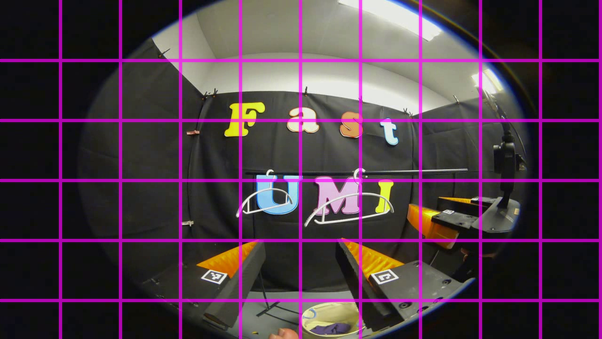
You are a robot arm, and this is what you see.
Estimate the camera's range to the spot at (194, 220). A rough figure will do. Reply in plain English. The spot at (194, 220) sits about 859 mm away.
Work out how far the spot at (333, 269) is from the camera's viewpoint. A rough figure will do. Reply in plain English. The spot at (333, 269) sits about 914 mm away.
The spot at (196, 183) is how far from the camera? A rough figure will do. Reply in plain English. Somewhere near 902 mm.
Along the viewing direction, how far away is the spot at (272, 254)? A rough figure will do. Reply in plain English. The depth is 914 mm.
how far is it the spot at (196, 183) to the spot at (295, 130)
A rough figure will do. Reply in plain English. Approximately 852 mm.
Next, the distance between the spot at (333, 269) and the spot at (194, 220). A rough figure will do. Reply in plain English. Best guess: 1133 mm.
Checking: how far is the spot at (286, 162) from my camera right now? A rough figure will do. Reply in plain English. Close to 1008 mm.
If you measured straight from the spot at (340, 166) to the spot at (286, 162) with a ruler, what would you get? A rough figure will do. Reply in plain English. 372 mm or so.
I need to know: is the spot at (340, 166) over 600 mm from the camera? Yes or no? yes
